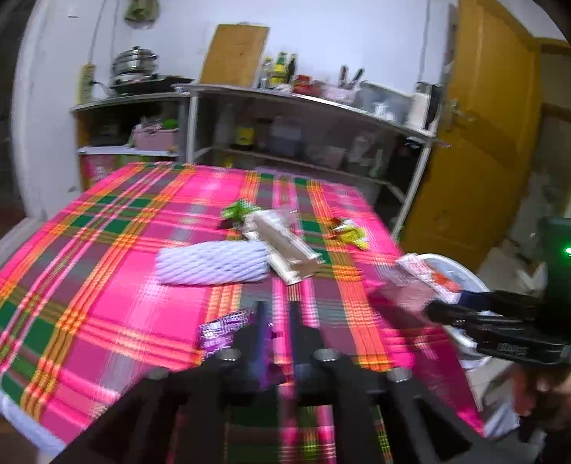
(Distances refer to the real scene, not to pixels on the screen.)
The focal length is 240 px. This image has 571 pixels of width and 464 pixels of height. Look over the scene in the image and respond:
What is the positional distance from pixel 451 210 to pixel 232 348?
142.9cm

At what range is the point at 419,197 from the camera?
109.3 cm

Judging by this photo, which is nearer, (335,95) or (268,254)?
(268,254)

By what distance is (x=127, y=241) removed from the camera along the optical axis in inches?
9.99

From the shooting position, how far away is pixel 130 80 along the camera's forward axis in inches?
29.25

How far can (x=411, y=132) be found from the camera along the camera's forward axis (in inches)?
32.88

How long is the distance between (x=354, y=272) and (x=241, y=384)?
0.247 m

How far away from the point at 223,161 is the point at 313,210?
1031 mm

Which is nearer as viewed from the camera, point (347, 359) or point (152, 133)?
point (347, 359)

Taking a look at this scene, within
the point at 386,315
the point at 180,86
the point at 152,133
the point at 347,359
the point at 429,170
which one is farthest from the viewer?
the point at 429,170

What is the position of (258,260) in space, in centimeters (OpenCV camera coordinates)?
(-2.7, 2.8, 23.4)

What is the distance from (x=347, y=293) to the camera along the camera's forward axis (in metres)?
0.253

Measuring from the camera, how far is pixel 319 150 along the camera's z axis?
1183 mm

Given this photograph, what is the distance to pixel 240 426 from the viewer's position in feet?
0.382

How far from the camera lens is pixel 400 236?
118.4 centimetres

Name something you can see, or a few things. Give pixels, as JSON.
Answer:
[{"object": "purple wrapper", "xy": [225, 327]}]

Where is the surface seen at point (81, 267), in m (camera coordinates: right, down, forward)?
(-0.236, 0.036, 0.195)

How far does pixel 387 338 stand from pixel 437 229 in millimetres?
1250
